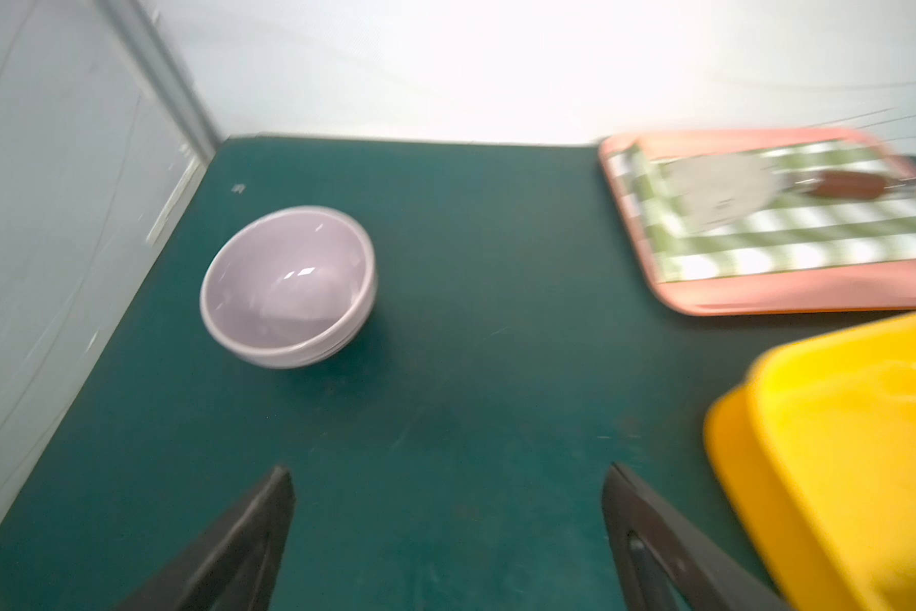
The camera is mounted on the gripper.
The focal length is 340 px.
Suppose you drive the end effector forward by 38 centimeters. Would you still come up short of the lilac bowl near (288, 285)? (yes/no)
No

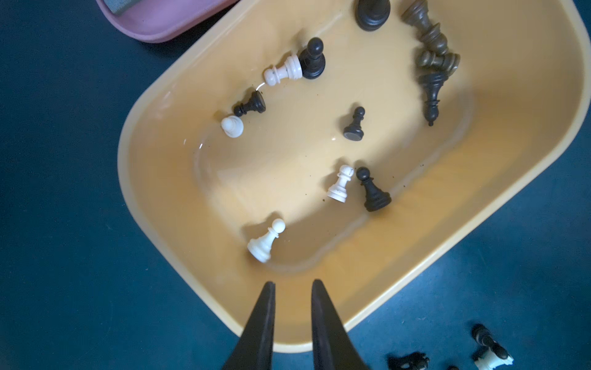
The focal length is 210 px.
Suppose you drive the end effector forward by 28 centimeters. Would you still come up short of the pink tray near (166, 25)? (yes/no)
No

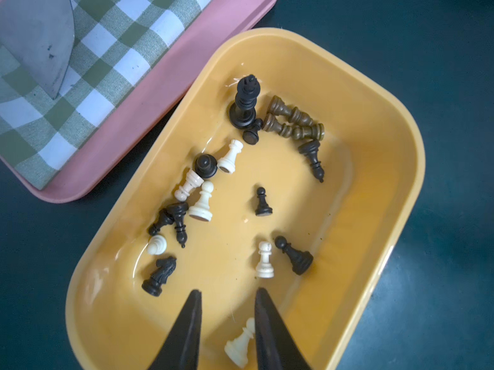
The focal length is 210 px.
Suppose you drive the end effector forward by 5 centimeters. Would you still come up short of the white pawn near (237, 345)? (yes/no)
No

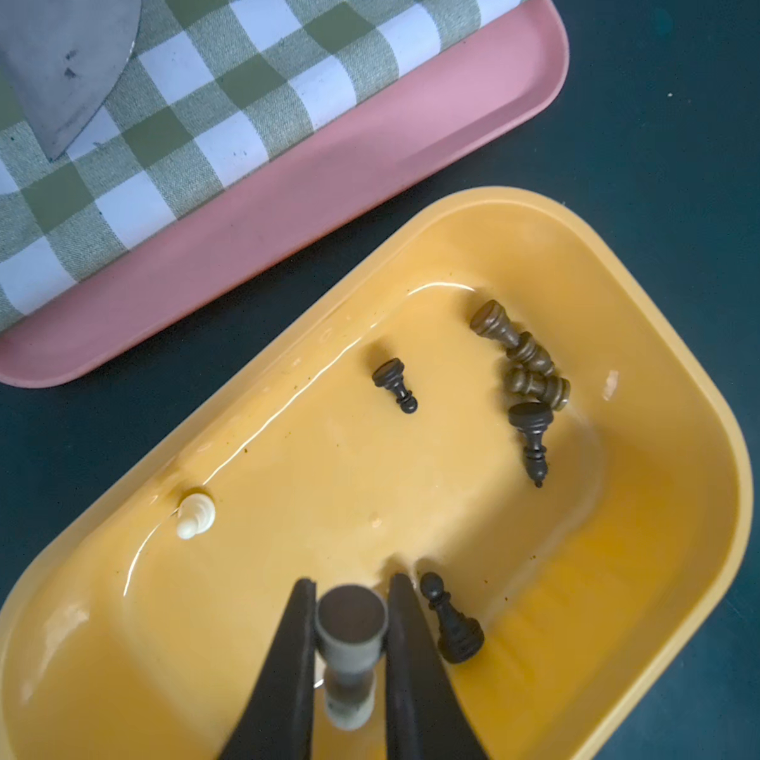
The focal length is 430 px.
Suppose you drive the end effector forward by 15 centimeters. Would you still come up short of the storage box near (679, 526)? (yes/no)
No

